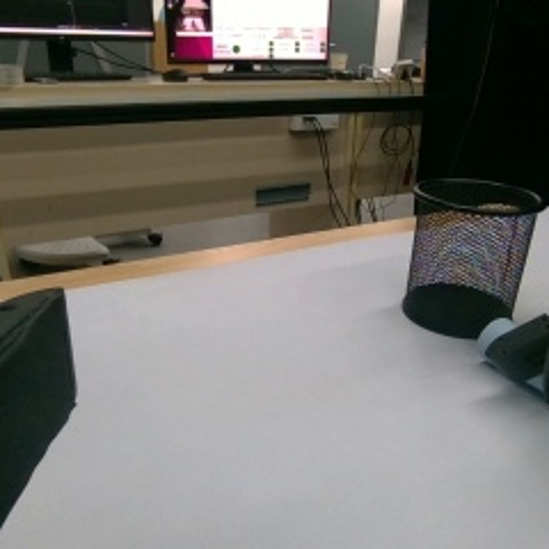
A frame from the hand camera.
Looking at this picture, how long is the cup at (476,213)? (in cm) 12.6
The cup at (476,213) — how wide is it in reality? (in cm) 7.5
